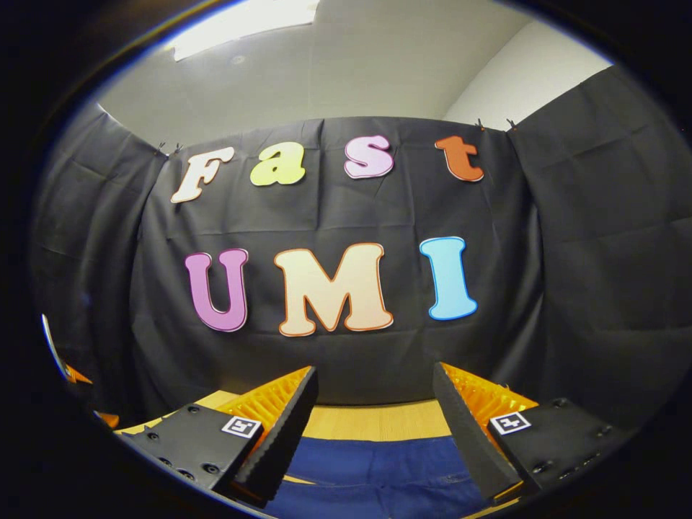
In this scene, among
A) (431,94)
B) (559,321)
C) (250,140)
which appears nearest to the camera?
(559,321)

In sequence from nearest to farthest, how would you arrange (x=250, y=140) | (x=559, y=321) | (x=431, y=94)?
(x=559, y=321), (x=250, y=140), (x=431, y=94)

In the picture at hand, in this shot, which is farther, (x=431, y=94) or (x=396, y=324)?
(x=431, y=94)

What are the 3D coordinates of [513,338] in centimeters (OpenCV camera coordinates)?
(63.1, 34.7, 66.1)

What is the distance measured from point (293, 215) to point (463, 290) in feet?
2.022

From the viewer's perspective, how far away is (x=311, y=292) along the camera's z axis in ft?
2.211

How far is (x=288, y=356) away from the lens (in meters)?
0.655

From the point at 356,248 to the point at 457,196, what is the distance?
1.396 feet

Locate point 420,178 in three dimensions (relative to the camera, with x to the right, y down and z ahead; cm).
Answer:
(25.5, -32.9, 73.8)

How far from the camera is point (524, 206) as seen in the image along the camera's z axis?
711 millimetres

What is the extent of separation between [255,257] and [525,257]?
97.8cm

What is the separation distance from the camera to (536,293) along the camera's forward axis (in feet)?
2.200

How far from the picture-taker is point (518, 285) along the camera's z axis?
0.681m

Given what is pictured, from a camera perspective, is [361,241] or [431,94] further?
[431,94]

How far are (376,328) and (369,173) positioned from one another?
0.578 m

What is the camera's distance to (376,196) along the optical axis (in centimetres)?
73.0

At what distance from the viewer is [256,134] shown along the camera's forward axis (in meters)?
0.802

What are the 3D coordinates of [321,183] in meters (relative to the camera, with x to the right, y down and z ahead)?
(-0.090, -0.291, 0.743)

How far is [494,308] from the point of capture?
0.653m

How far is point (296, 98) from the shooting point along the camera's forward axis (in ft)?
5.041

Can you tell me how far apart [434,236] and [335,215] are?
326 millimetres

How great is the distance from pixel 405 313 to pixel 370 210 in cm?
38.2

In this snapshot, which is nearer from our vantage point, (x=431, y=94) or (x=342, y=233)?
(x=342, y=233)
